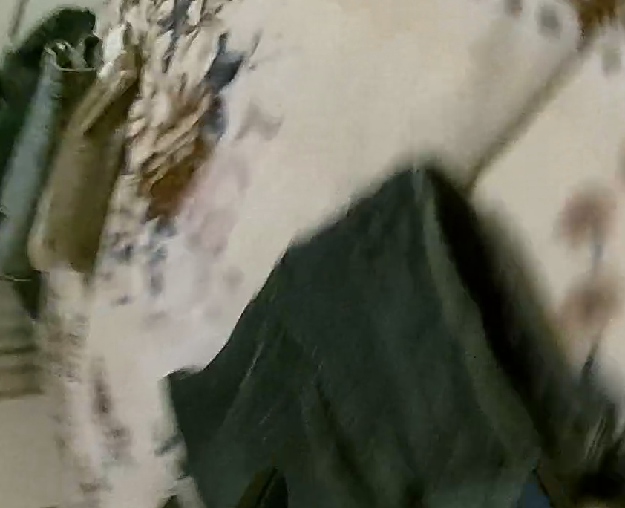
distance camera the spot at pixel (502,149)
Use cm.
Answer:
Looks like 19 centimeters.
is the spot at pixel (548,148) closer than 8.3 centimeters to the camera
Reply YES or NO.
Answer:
NO
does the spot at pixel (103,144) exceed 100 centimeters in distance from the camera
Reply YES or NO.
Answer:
NO
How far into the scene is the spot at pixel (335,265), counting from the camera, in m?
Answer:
Approximately 0.24 meters.
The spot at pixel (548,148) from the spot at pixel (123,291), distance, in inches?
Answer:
20 inches
